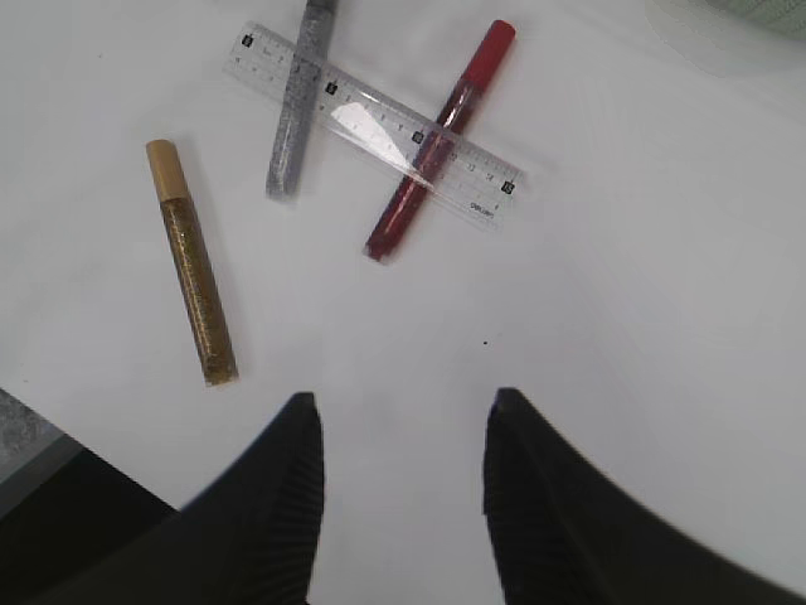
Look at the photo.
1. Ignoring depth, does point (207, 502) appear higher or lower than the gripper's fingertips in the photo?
Lower.
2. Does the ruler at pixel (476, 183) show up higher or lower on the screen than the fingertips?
Higher.
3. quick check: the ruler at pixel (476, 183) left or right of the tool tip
Right.
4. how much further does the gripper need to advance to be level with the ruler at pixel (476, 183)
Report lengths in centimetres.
18.7 centimetres.
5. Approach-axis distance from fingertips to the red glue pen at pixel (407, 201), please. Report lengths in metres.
0.191 metres.
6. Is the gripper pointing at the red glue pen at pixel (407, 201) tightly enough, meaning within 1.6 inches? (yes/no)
Yes.
